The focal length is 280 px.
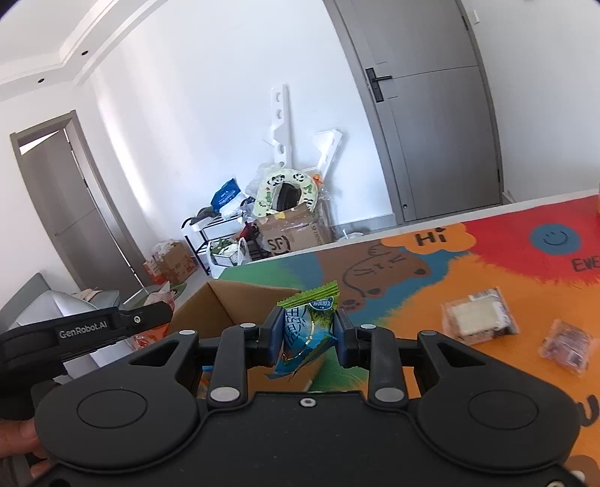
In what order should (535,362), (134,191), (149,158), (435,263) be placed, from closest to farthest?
(535,362) → (435,263) → (149,158) → (134,191)

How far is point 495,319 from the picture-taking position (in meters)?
0.232

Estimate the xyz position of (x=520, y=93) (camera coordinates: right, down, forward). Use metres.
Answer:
(1.101, -0.795, 0.971)

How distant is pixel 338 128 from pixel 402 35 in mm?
784

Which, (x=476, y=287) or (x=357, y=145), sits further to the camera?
(x=357, y=145)

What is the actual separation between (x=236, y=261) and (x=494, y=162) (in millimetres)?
1917

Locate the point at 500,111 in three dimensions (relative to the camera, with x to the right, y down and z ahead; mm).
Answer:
(1207, -853, 1296)

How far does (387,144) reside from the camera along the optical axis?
5.585 feet

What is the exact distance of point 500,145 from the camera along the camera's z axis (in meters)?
1.481

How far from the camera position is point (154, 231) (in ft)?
8.262

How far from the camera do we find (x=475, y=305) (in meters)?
0.258

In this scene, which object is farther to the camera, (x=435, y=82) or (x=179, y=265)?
(x=179, y=265)

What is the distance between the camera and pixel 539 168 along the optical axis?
3.429ft

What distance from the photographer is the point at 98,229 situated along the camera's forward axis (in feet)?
7.228

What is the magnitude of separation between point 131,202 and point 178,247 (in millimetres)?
702

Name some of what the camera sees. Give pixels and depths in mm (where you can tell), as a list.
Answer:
- purplish packet [570, 345]
- table mat [488, 262]: 339 mm
- pale block [476, 318]: 245 mm

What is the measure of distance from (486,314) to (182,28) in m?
2.378

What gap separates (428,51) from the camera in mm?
1322
